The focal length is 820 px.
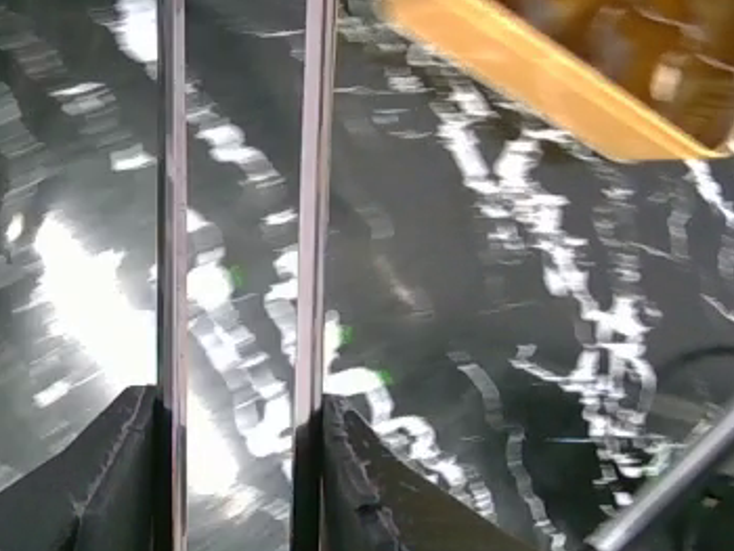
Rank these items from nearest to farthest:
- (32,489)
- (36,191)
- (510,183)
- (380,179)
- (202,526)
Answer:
(32,489), (36,191), (202,526), (380,179), (510,183)

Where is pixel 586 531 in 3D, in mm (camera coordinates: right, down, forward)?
(122, 145, 477)

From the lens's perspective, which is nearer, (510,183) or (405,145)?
(405,145)

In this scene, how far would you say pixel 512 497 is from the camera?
44.9cm

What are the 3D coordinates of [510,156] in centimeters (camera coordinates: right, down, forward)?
(7.1, -6.0, 42.6)

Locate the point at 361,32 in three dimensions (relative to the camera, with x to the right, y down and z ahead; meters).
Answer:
(-0.003, -0.111, 0.379)

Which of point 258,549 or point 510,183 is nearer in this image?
point 258,549

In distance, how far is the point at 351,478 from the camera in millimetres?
103

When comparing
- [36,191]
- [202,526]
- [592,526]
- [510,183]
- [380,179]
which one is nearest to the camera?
[36,191]

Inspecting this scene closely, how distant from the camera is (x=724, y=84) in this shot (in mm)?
432

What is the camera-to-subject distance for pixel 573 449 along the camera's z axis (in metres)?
0.466

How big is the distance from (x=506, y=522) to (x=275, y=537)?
13.5 cm

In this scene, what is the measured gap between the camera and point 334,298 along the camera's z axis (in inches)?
15.13

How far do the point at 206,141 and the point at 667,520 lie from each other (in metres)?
0.348

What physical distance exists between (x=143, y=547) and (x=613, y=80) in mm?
355

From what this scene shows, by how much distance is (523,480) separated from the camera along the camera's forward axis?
45.1 cm

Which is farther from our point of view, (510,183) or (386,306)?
(510,183)

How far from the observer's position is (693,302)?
49.8 cm

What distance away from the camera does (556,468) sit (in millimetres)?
461

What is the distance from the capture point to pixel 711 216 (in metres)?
0.499

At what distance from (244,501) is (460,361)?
130 millimetres

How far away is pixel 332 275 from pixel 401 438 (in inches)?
3.62

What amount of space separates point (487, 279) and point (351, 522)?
0.332 m
